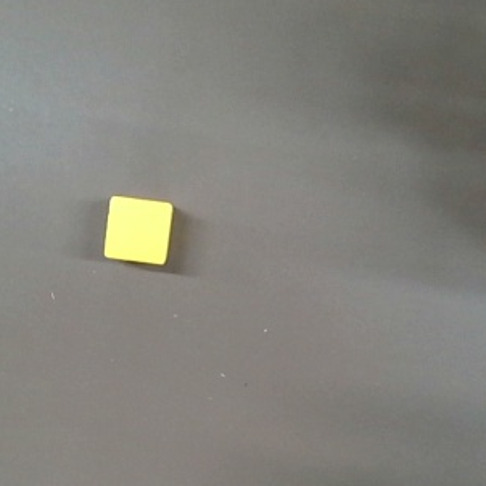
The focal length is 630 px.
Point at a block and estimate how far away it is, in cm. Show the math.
Location: (139, 222)
Endpoints: (106, 226), (169, 234)
Span in the image = √((169 − 106)² + (234 − 226)²) = 64 px
True span ≈ 5.0 cm
Depth = focal length × true span / span in the image = 630 × 5.0 / 64 = 49.2 cm
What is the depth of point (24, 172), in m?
0.546
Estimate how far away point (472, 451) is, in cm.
56.7
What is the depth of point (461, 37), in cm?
51.2
